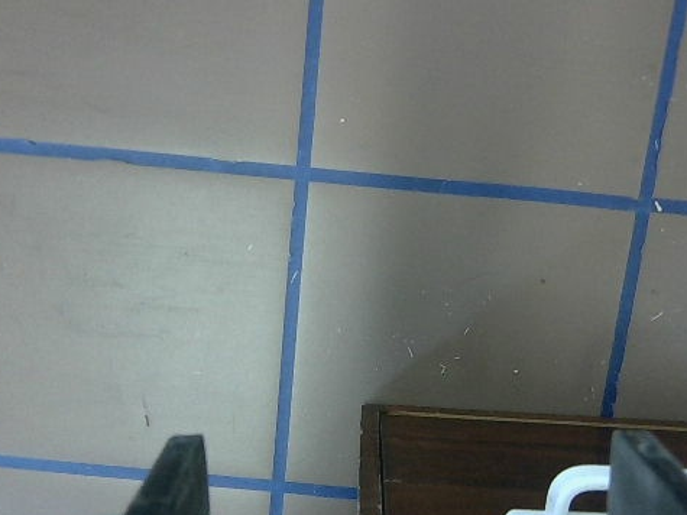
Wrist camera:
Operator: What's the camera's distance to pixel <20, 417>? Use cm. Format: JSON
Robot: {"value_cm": 51.1}
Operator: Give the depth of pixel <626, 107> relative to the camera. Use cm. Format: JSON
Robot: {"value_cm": 45.6}
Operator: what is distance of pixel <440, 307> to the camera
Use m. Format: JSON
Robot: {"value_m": 0.483}
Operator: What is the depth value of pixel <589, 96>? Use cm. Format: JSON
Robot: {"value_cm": 45.6}
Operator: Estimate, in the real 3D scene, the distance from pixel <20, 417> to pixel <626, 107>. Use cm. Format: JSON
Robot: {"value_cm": 49.1}
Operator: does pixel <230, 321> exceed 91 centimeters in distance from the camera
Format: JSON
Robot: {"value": false}
